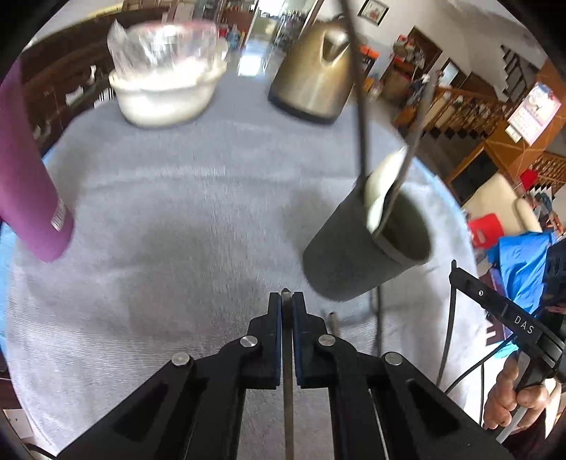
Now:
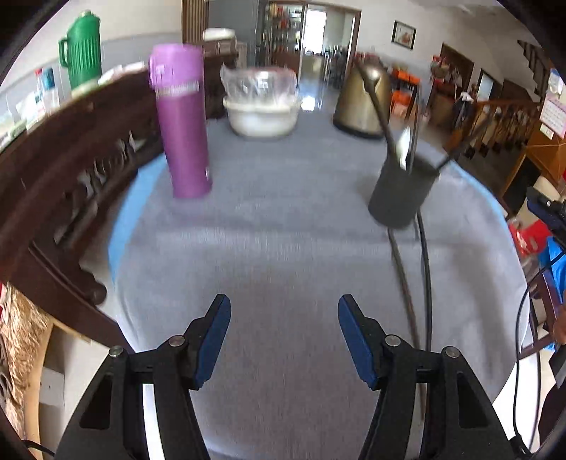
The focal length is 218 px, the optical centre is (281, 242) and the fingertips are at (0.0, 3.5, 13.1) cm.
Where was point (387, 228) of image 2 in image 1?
[327, 300]
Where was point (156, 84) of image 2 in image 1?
out of view
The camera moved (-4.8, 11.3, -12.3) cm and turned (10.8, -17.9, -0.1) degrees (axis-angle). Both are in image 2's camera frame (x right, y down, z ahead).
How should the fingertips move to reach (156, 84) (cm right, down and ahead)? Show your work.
In image 1: out of view, so can't triangulate
Depth by eye ≈ 16.4 cm
Right of the camera ≈ -14.0 cm
Down from the camera ≈ -17.7 cm
From the fingertips = (right, down, depth) - fingertips = (-14.0, -17.7, 16.4) - (0.0, 3.5, 13.1) = (-14.0, -21.2, 3.3) cm
Between the fingers? no
